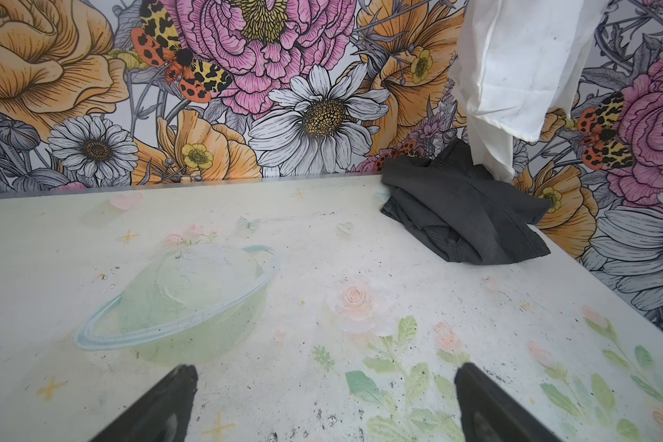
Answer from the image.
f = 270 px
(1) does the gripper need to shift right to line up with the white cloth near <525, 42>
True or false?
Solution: true
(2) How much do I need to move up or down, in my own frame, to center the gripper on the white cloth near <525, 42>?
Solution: up 13.1 cm
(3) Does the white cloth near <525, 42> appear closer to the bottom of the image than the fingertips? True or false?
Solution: false
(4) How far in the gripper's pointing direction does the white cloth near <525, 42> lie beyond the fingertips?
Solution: 32.1 cm
